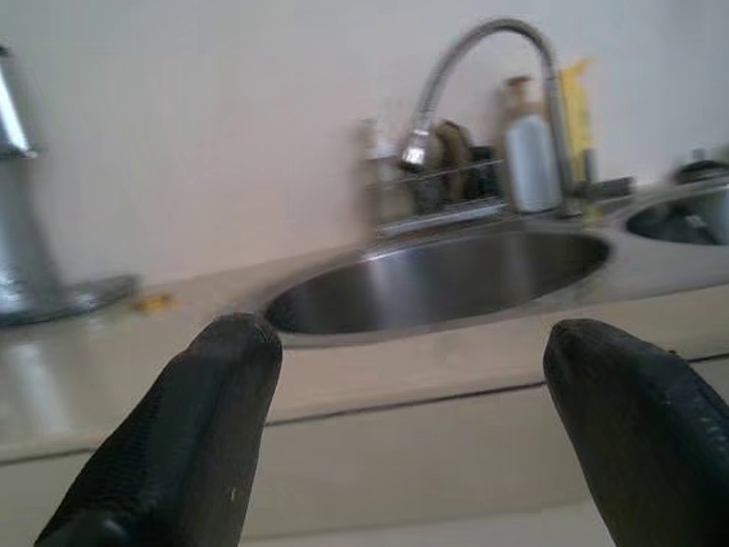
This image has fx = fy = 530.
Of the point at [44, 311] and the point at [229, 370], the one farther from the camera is the point at [44, 311].
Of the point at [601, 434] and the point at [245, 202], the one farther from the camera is the point at [245, 202].
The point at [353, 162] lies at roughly 81.2cm from the camera.
